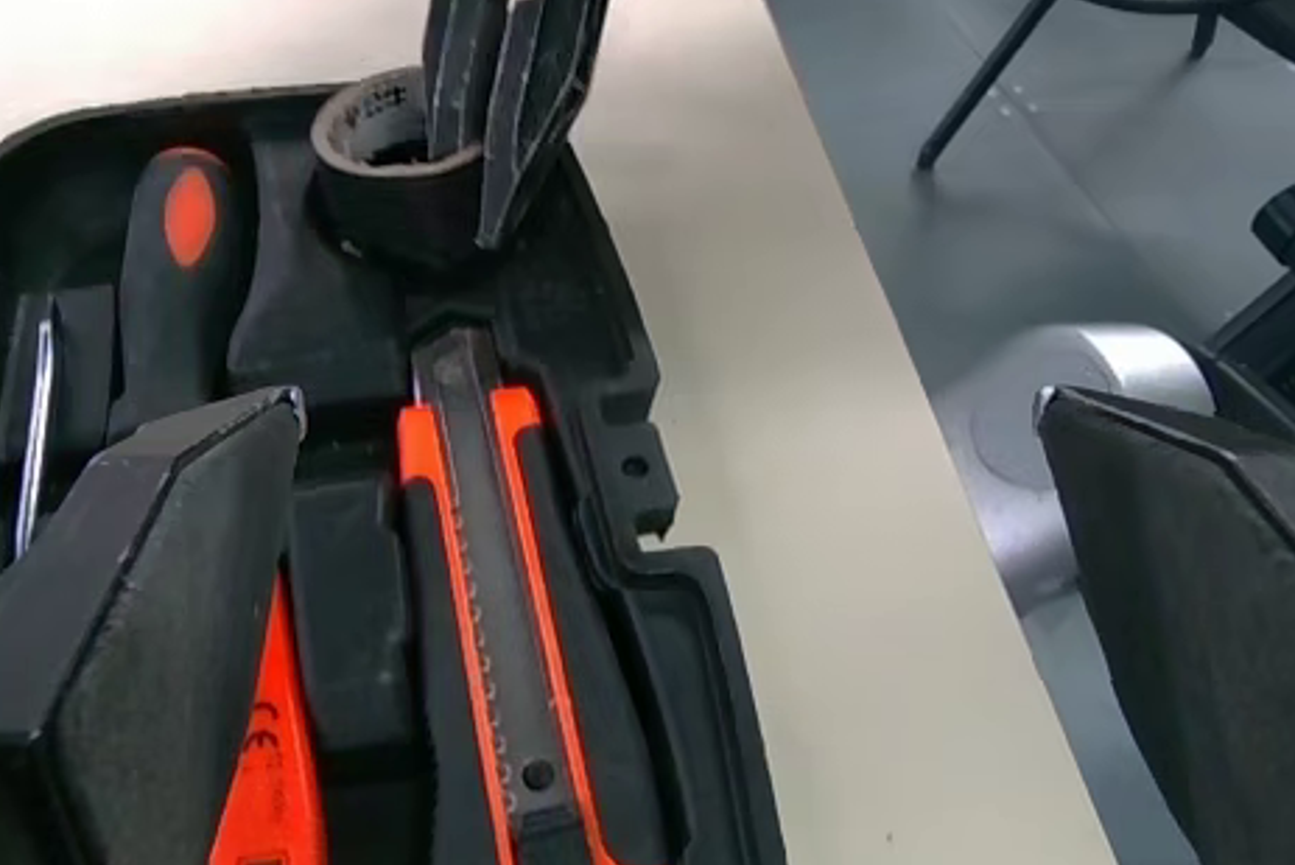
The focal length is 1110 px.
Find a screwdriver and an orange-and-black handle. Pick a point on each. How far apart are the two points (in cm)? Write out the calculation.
Screwdriver: at (549, 858), depth ~ 16.6 cm
Orange-and-black handle: at (269, 855), depth ~ 16.8 cm
Offset across the image ~ 4.3 cm
Depth offset = 16.8 - 16.6 = 0.2 cm
Straight-line distance = sqrt(offset across the image**2 + depth offset**2) = sqrt(4.3**2 + 0.2**2) = 4.3 cm
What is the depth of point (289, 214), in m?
0.251
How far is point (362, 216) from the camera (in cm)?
23.8
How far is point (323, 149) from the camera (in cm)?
23.7
